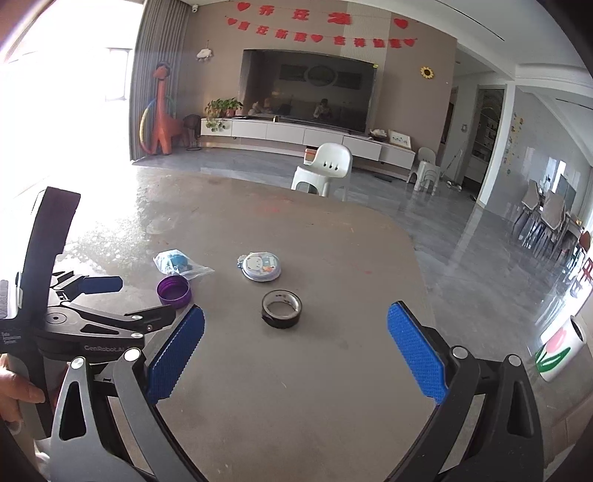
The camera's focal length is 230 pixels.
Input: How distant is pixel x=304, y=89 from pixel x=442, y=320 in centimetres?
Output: 273 cm
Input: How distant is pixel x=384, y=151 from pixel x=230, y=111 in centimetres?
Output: 198 cm
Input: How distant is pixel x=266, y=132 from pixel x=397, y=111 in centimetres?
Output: 170 cm
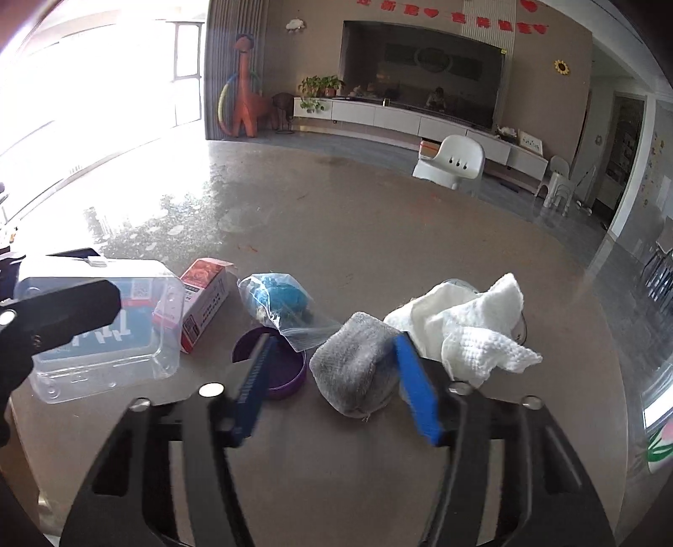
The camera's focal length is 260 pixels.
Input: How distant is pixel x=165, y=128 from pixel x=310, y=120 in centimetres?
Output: 257 cm
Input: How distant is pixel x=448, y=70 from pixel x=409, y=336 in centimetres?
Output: 282 cm
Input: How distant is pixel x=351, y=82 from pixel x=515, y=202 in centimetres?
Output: 202 cm
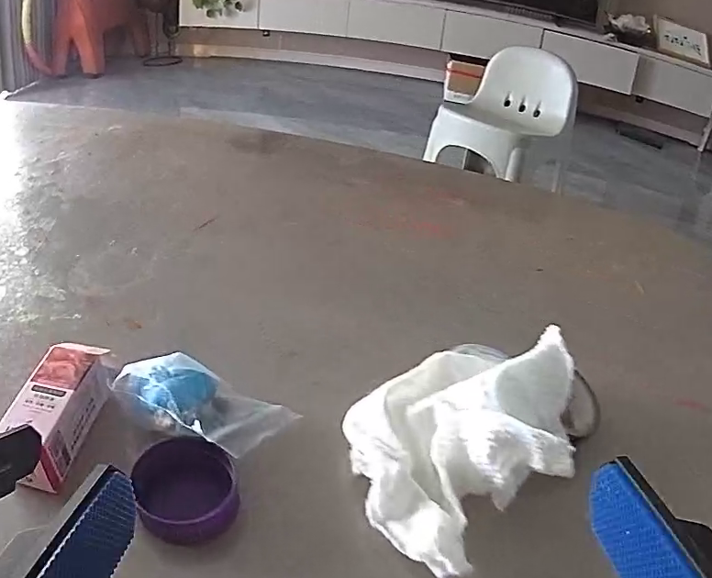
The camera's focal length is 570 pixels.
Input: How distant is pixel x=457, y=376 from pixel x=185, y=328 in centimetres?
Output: 16 cm
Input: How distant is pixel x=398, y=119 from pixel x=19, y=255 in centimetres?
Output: 199 cm
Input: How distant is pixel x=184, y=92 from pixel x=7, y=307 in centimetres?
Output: 234 cm
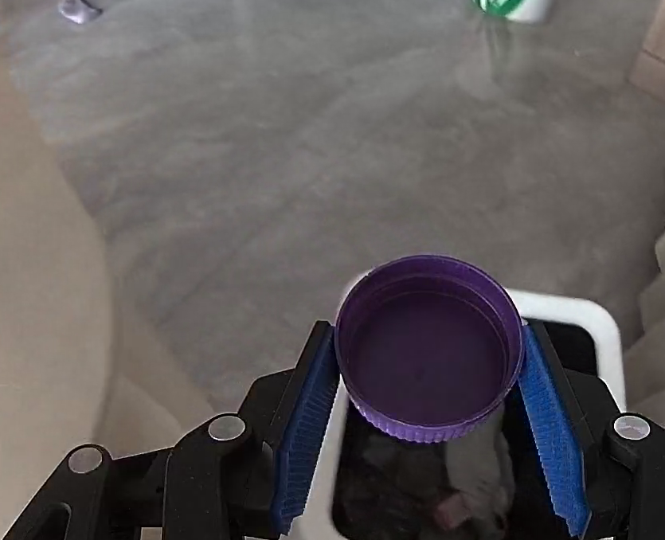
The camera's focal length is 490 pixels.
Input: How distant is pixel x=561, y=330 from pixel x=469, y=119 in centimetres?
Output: 64 cm
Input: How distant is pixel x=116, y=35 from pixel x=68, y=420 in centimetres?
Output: 122 cm
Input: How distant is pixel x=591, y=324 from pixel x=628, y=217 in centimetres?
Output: 54 cm
